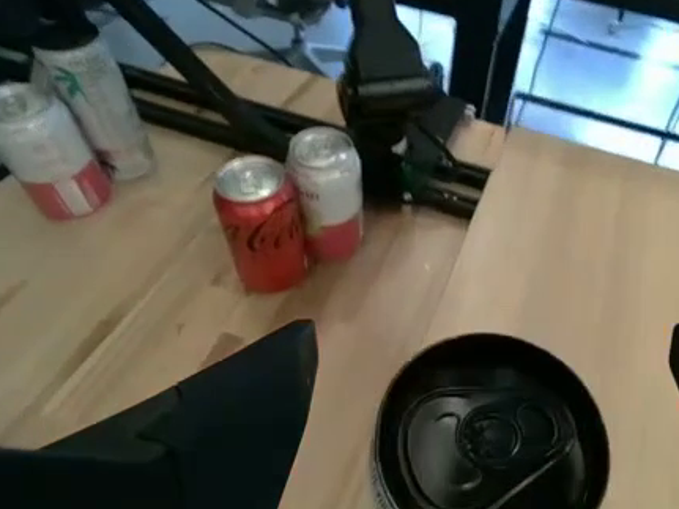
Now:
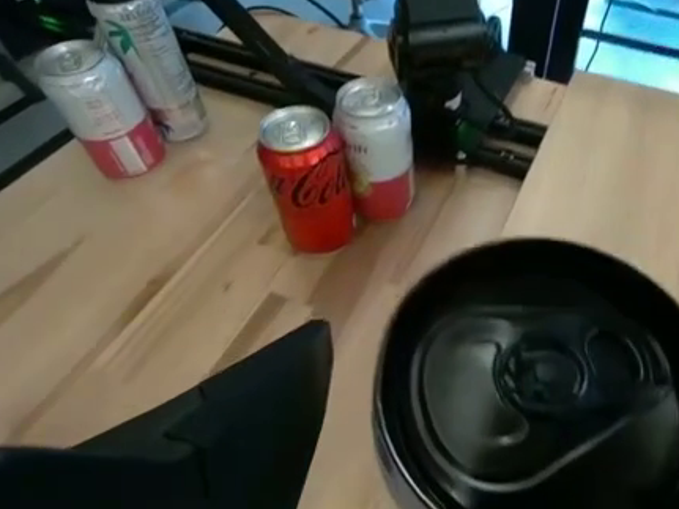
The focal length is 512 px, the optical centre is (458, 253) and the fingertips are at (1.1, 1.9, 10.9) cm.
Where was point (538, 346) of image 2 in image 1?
[486, 417]
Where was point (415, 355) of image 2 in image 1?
[400, 426]
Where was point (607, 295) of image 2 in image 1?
[535, 381]
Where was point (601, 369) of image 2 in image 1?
[528, 432]
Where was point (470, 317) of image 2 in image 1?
[437, 397]
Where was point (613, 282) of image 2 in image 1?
[539, 372]
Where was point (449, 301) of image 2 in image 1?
[422, 384]
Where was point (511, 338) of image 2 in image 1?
[466, 411]
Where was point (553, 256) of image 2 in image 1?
[497, 347]
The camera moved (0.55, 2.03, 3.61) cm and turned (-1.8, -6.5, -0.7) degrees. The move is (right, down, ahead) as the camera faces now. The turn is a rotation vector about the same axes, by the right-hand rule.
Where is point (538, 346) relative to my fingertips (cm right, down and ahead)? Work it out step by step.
In image 1: (486, 417)
Lens distortion: small
With the camera's turn undone = (486, 417) rotated by (1.8, 6.5, 0.7) degrees = (542, 402)
Disparity in y = 402 - 346 = 56 px
Pixels from centre = 402 - 253 = 149 px
Depth = (focal length * move down - pixels from centre * move ahead) / disparity = (512 * 2.03 - 149 * 3.61) / 56 = (1039.36 - 537.89) / 56 = 501.47 / 56 = 9.0 cm
Right of the camera = (x - centre x) * depth / focal length = (538 - 458) * 9.0 / 512 = 1.4 cm
Down from the camera = (y - centre y) * depth / focal length = (346 - 253) * 9.0 / 512 = 1.6 cm
Offset = (right, down, depth) - fingertips = (1.4, 1.6, 9.0) - (1.1, 1.9, 10.9) = (0.3, -0.3, -1.9) cm
Would closing now pinch that exact spot? yes
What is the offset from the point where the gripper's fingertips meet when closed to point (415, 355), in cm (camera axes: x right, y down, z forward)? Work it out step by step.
In image 1: (400, 426)
Lens distortion: small
With the camera's turn undone = (400, 426) rotated by (1.8, 6.5, 0.7) degrees = (457, 407)
Disparity in y = 407 - 355 = 52 px
Pixels from centre = 407 - 253 = 154 px
Depth = (focal length * move down - pixels from centre * move ahead) / disparity = (512 * 2.03 - 154 * 3.61) / 52 = (1039.36 - 555.94) / 52 = 483.42 / 52 = 9.3 cm
Right of the camera = (x - centre x) * depth / focal length = (415 - 458) * 9.3 / 512 = -0.8 cm
Down from the camera = (y - centre y) * depth / focal length = (355 - 253) * 9.3 / 512 = 1.9 cm
Offset = (right, down, depth) - fingertips = (-0.8, 1.9, 9.3) - (1.1, 1.9, 10.9) = (-1.9, 0.0, -1.6) cm
Would closing now pinch that exact spot? yes
